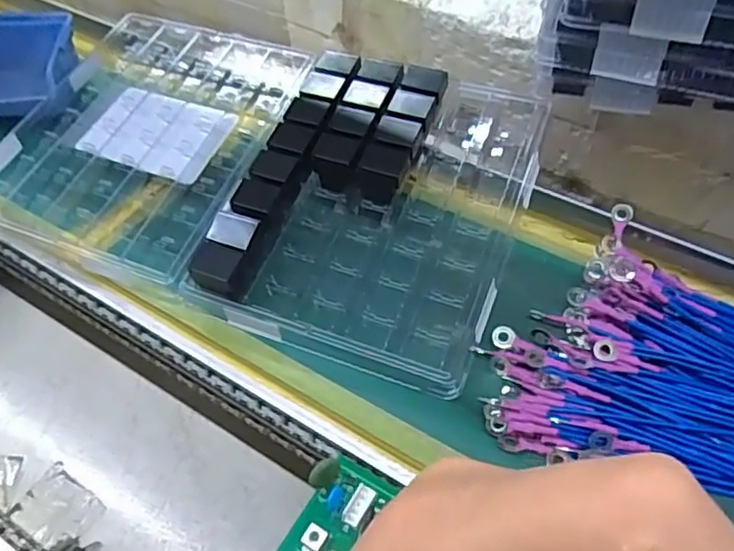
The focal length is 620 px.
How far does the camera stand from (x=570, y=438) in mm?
312

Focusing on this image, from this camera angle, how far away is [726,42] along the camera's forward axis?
31.5cm

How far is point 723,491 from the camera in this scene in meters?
0.300

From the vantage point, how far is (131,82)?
0.485 meters

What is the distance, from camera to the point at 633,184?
477mm

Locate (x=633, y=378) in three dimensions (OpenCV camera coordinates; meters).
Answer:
(0.142, 0.055, 0.330)

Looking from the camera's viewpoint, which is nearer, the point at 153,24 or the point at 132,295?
the point at 132,295

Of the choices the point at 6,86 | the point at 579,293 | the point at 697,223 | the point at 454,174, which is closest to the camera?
the point at 579,293

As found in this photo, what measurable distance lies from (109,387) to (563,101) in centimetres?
40.6

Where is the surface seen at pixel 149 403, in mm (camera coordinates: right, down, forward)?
(-163, 96, 472)

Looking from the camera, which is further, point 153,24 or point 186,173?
point 153,24

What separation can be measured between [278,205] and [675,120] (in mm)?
270

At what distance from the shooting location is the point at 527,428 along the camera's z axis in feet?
1.028

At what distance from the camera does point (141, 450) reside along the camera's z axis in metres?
0.451

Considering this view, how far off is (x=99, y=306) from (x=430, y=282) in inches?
8.39

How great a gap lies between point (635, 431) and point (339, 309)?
17.3 cm

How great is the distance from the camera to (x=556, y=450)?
313 millimetres

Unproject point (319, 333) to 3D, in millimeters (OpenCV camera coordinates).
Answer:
(-27, 32, 346)

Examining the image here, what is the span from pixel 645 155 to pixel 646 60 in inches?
4.98

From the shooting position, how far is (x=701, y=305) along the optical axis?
14.00 inches

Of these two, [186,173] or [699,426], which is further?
[186,173]

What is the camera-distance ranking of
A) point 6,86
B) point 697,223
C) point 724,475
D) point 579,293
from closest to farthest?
point 724,475 < point 579,293 < point 697,223 < point 6,86

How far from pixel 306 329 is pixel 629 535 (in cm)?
26.9
